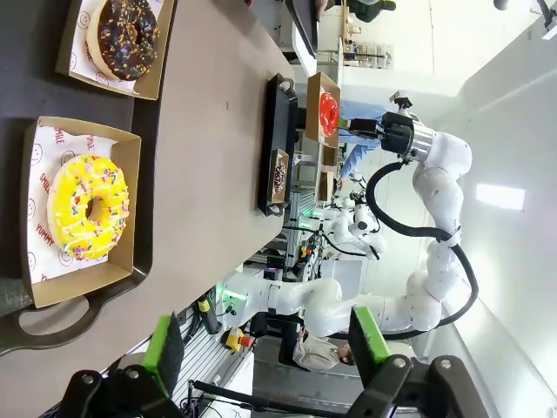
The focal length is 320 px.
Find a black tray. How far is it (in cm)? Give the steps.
Position in the image: (281, 100)
Opposite edges: (272, 214), (283, 78)
Apparent size = sqrt((283 - 272)**2 + (214 - 78)**2) = 136 px
Real size ~ 40.5 cm
Distance from the camera = focal length * real size / apparent size = 320 * 40.5 / 136 = 95.3 cm
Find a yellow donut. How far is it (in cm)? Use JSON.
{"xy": [90, 178], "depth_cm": 23.2}
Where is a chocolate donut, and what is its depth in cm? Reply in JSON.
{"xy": [123, 32], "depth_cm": 22.8}
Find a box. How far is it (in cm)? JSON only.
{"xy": [53, 291], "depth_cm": 21.8}
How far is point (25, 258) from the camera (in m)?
0.185
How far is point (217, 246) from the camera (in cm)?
62.5
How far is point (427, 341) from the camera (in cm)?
383.0
